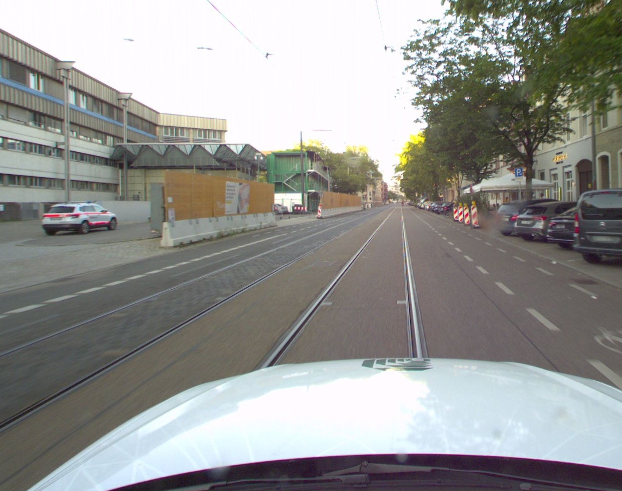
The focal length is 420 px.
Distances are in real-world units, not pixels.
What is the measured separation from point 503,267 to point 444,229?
1350 centimetres

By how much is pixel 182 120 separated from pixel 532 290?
2793 inches

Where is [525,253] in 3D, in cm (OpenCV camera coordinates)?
(654, 27, 1179)

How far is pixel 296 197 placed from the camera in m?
56.8

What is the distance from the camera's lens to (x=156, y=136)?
6932 centimetres

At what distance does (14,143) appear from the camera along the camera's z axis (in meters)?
41.3

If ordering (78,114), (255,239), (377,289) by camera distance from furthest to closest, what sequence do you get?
1. (78,114)
2. (255,239)
3. (377,289)

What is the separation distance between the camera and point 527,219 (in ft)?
45.3

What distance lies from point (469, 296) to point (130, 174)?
2276 inches

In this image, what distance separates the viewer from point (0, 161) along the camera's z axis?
39.1 metres

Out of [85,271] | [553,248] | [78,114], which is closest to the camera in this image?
[553,248]

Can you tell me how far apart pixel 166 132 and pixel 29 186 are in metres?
28.2

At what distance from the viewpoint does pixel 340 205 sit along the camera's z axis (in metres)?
59.4

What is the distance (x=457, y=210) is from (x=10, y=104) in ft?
125

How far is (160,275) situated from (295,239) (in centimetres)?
913

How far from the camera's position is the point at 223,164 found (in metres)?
60.5

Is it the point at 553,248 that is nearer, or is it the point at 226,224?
the point at 553,248

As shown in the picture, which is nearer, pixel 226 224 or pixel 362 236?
pixel 362 236

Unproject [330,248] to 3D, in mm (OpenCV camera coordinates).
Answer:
(786, 90, 14262)

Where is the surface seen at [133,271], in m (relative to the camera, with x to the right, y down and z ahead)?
(-4.39, 0.58, 12.03)

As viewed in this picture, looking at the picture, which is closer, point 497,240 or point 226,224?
point 497,240

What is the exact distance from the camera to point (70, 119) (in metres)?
47.6

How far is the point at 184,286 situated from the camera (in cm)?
885
